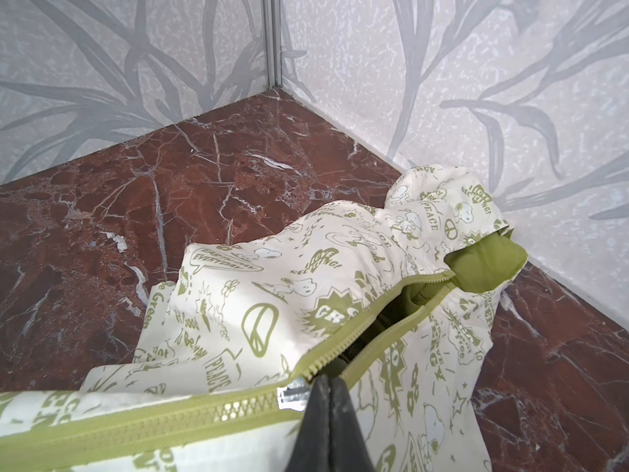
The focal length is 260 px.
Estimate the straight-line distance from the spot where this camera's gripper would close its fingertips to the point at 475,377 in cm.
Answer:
25.8

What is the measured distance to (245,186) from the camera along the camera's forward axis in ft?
1.603

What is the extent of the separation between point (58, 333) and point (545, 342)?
62.7cm

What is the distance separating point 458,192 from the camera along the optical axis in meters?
0.436

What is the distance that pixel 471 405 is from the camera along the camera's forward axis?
29.4cm

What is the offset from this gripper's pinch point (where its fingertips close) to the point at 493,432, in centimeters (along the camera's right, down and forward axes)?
(20.1, 15.8, 19.7)

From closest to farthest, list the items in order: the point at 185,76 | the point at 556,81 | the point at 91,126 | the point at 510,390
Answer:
the point at 510,390
the point at 556,81
the point at 91,126
the point at 185,76

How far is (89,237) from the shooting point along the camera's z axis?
40.7 centimetres

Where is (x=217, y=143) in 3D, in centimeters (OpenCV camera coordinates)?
(-19.7, -17.6, 55.2)

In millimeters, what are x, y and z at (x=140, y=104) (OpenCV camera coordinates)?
(-364, -260, 578)

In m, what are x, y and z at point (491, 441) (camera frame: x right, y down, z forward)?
(0.198, 0.214, 0.286)

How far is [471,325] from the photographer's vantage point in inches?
11.20

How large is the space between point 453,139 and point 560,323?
1.044 feet

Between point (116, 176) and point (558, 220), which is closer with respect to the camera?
point (558, 220)

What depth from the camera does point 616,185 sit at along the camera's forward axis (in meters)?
0.341

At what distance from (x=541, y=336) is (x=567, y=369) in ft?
0.139

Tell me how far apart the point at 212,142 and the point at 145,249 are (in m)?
0.249

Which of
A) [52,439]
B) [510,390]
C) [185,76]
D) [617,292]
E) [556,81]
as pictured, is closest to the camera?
[52,439]

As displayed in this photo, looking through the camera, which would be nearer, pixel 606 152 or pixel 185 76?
pixel 606 152

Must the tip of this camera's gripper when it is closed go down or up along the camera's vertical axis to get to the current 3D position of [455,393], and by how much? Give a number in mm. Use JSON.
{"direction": "down", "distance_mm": 94}

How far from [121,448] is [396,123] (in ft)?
1.901

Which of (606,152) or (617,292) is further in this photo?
(617,292)

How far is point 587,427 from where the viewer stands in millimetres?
298

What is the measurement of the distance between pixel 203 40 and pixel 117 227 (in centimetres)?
42.3

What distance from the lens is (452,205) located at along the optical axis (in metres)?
0.415

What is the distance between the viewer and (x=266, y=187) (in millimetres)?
491

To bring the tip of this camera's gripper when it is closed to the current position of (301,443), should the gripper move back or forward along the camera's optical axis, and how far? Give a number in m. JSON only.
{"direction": "back", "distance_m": 0.029}
